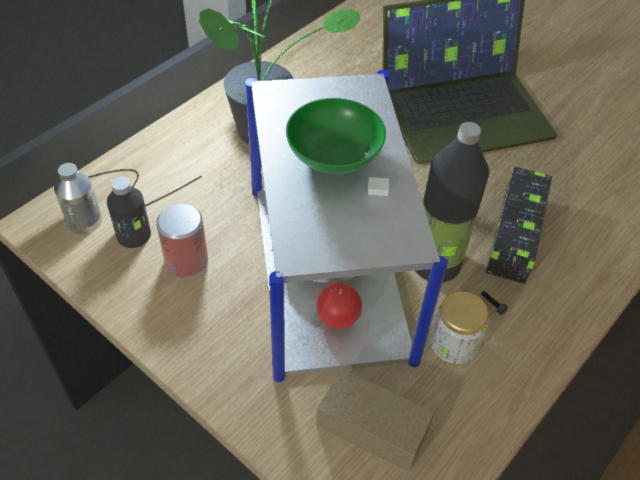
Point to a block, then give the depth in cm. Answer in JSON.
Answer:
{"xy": [378, 186], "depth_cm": 101.9}

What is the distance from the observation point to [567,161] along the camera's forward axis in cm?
145.1

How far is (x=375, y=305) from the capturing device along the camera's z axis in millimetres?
1203

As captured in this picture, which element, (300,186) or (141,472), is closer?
(300,186)

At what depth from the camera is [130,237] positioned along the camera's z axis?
125.8cm

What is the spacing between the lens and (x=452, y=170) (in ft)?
3.502

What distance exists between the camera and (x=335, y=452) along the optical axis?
1.058m

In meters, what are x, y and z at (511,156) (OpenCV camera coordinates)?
(0.379, -0.165, 1.455)

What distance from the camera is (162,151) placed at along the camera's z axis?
1.432 meters

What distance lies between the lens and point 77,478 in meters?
1.739

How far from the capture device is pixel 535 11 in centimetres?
177.4

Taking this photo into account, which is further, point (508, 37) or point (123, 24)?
point (123, 24)

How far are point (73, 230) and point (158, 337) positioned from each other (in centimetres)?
27.5

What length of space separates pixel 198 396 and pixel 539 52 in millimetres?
1106

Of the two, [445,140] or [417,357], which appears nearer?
[417,357]

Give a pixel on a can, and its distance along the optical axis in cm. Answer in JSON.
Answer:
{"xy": [182, 240], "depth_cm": 116.5}

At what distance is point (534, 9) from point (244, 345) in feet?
3.757

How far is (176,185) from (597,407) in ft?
4.059

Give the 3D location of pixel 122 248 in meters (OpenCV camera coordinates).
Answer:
(-0.344, 0.015, 1.279)
